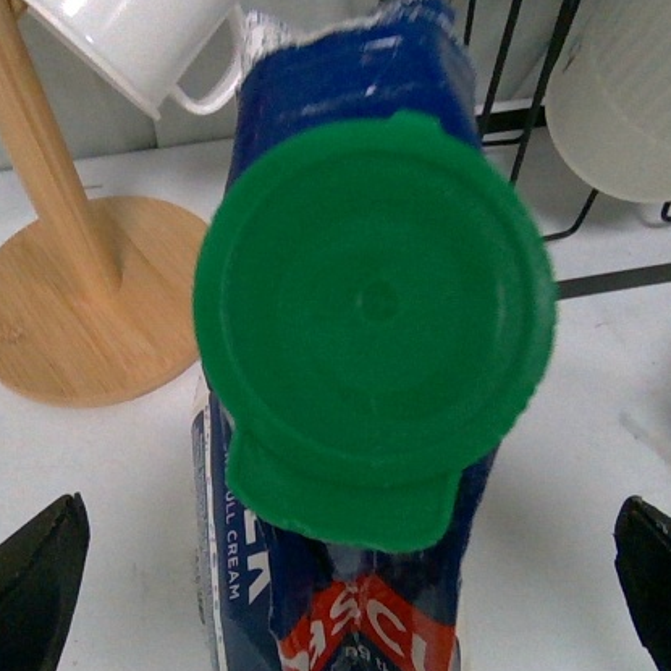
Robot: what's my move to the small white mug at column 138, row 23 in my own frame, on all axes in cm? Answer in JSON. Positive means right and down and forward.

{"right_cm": -5, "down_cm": -6, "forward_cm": 15}

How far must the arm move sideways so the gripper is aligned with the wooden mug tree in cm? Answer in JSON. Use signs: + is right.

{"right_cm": -10}

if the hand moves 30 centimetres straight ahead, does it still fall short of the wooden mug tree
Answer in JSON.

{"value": false}

